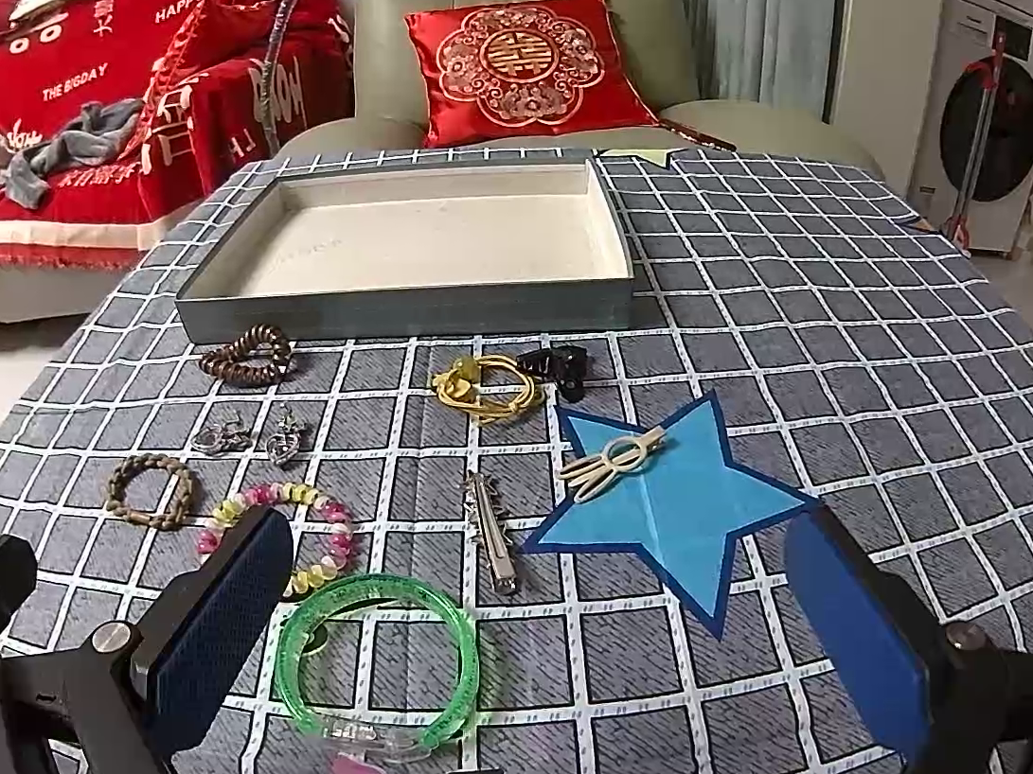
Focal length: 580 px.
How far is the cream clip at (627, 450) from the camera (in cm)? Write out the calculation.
Real size ≈ 5.4 cm
Endpoints: (567, 487), (664, 429)
Size in pixels = √((664 − 567)² + (487 − 429)²) = 113 px
Distance from the camera = focal length × real size ÷ size in pixels = 580 × 5.4 ÷ 113 = 27.7 cm
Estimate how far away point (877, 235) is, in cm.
46.0
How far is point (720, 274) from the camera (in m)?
0.398
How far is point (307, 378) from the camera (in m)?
0.316
